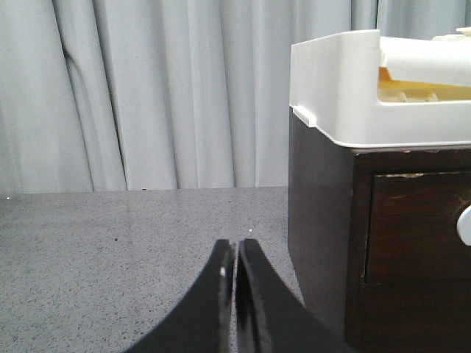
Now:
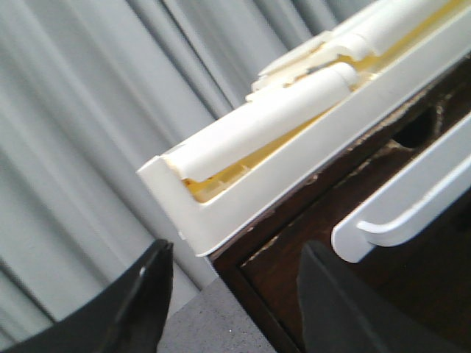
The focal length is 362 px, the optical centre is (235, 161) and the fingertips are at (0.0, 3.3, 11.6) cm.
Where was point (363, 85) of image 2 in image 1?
out of view
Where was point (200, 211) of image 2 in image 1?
[374, 106]
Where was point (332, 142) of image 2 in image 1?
out of view
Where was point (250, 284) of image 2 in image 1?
[371, 194]
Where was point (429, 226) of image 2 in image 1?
out of view
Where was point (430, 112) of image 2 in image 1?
out of view
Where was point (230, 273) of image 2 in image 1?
[362, 174]
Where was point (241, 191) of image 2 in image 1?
[418, 113]
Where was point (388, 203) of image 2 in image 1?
out of view
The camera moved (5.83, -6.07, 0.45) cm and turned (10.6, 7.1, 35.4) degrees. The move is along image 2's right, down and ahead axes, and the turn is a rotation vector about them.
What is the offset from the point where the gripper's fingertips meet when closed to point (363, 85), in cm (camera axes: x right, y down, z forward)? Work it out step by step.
In image 1: out of view, so can't triangulate
Depth ≈ 26.2 cm
Right of the camera = (x - centre x) * depth / focal length = (363 - 235) * 26.2 / 362 = 9.3 cm
Down from the camera = (y - centre y) * depth / focal length = (85 - 161) * 26.2 / 362 = -5.5 cm
Offset = (right, down, depth) - fingertips = (9.3, -5.5, 26.2) - (0.0, 3.3, 11.6) = (9.3, -8.8, 14.6) cm
If I closed now, would that point be between the fingertips? no
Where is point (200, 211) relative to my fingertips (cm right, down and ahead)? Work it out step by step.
In image 1: (374, 106)
Lens distortion: small
Corrected for the turn = (374, 106) rotated by (-10.6, -7.1, -35.4) degrees = (290, 117)
Shift in y = 117 - 211 = -94 px
Pixels from centre = 117 - 161 = -44 px
Depth = (focal length * move down - pixels from centre * move ahead) / shift = (362 * (-6.07) - (-44) * 0.45) / (-94) = (-2197.34 - (-19.8)) / (-94) = -2177.54 / (-94) = 23.2 cm
Right of the camera = (x - centre x) * depth / focal length = (200 - 235) * 23.2 / 362 = -2.2 cm
Down from the camera = (y - centre y) * depth / focal length = (211 - 161) * 23.2 / 362 = 3.2 cm
Offset = (right, down, depth) - fingertips = (-2.2, 3.2, 23.2) - (0.0, 3.3, 11.6) = (-2.2, -0.1, 11.6) cm
If I closed now, would that point be between the fingertips? no
